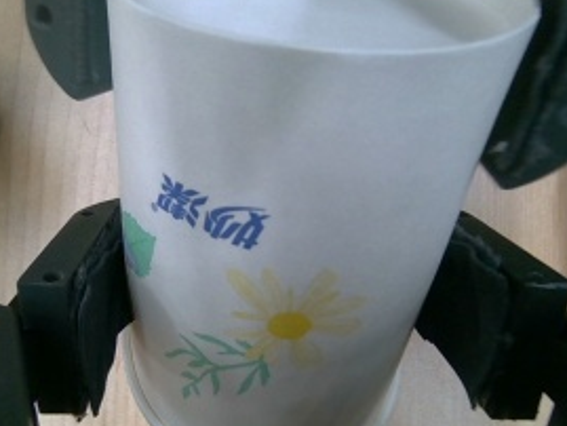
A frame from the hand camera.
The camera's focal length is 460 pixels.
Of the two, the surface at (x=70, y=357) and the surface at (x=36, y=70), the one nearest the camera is the surface at (x=70, y=357).
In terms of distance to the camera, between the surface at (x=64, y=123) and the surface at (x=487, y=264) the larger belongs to the surface at (x=64, y=123).
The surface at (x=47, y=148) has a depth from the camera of 182 mm.
